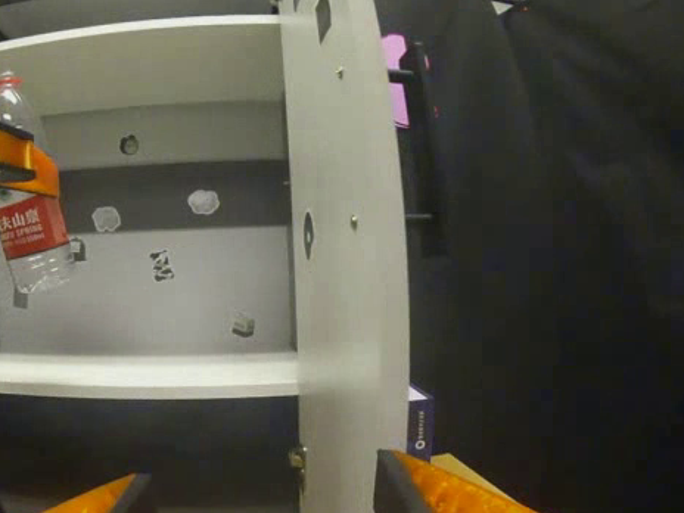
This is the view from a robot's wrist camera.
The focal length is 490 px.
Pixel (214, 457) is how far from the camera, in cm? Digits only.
72.7

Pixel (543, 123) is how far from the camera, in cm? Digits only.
113.1

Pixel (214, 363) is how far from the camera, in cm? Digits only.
61.0

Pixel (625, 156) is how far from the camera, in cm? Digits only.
93.2

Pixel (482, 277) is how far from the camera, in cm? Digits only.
106.3

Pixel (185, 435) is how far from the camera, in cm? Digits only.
76.1

